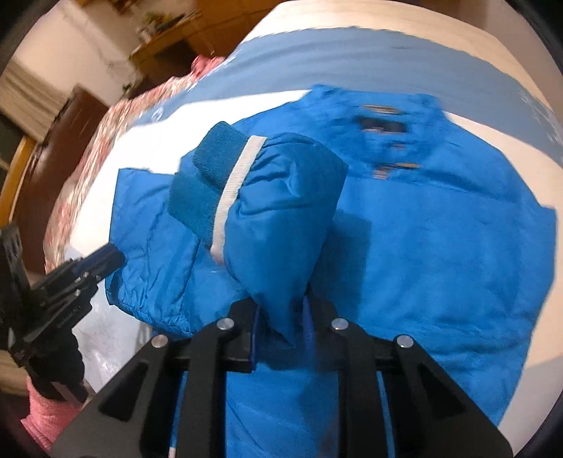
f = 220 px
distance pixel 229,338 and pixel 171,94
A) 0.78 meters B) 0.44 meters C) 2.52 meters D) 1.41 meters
D
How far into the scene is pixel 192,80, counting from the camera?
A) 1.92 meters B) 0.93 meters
B
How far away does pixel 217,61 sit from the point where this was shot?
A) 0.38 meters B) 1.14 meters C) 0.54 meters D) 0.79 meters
D
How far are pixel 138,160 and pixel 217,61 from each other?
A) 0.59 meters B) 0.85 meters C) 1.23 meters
B
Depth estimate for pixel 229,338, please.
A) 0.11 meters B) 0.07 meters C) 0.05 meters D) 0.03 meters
B
